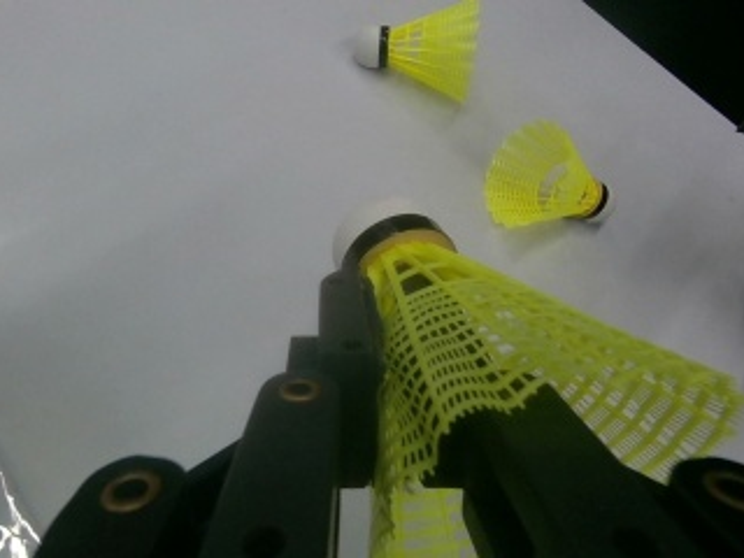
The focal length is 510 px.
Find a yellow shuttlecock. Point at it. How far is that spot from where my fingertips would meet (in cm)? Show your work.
Where the fingertips would meet: at (374, 312), depth ~ 11.4 cm
Yellow shuttlecock: at (424, 47), depth ~ 32.9 cm
Forward = object depth - fingertip depth = 32.9 - 11.4 = 21.5 cm
Right of the fingertips ~ 5.1 cm
Down from the fingertips ~ -15.9 cm
Straight-line distance = sqrt(forward**2 + right**2 + down**2) = sqrt(21.5**2 + 5.1**2 + (-15.9)**2) = 27.2 cm
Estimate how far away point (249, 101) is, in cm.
31.6
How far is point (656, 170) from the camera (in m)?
0.378
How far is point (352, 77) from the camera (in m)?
0.347
